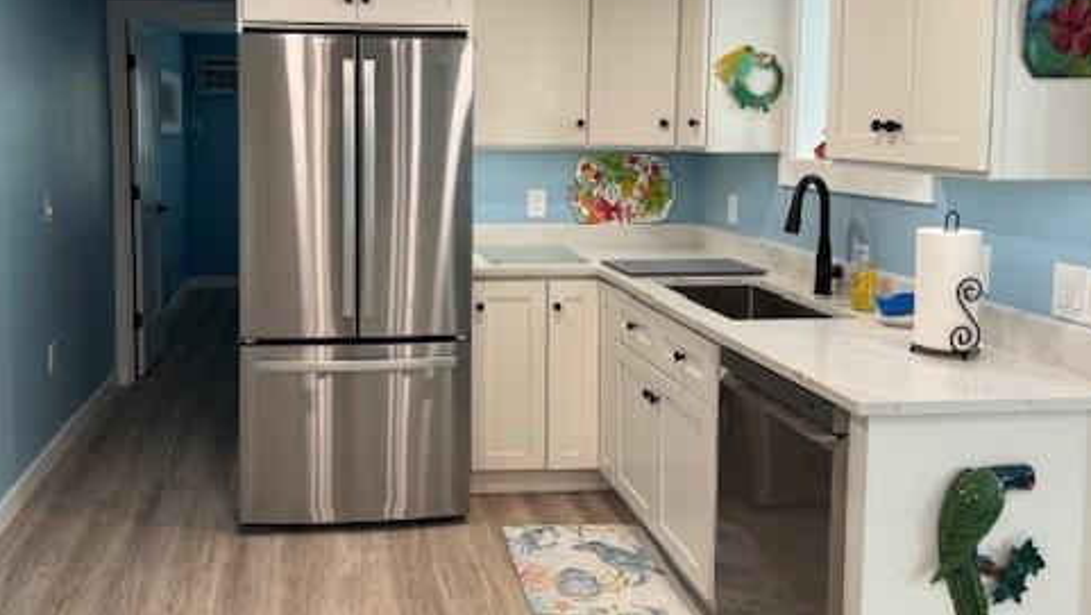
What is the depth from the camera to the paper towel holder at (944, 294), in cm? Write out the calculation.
Opposite edges: (953, 210), (949, 356)
Physical span parallel to the image plane ≈ 34.9 cm
Span in the image = √((953 − 949)² + (356 − 210)²) = 146 px
Focal length ≈ 950 px
Depth = focal length × physical span ÷ span in the image = 950 × 34.9 ÷ 146 = 227.1 cm
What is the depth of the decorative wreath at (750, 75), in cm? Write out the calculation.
Opposite edges: (714, 74), (784, 74)
Physical span parallel to the image plane ≈ 26.2 cm
Span in the image = 784 − 714 = 70 px
Depth = focal length × physical span ÷ span in the image = 950 × 26.2 ÷ 70 = 355.6 cm
